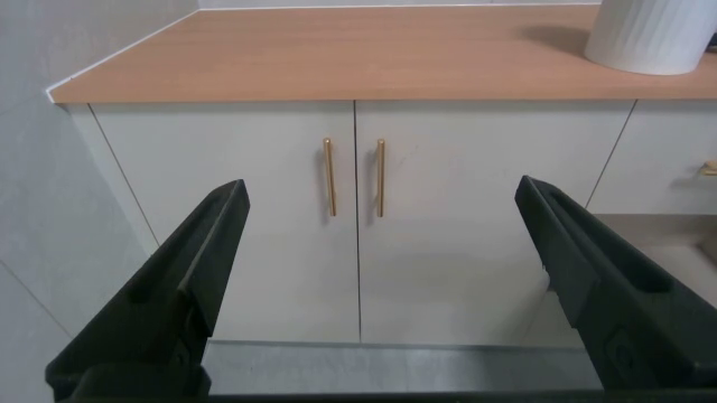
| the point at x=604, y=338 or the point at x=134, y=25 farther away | the point at x=134, y=25 |
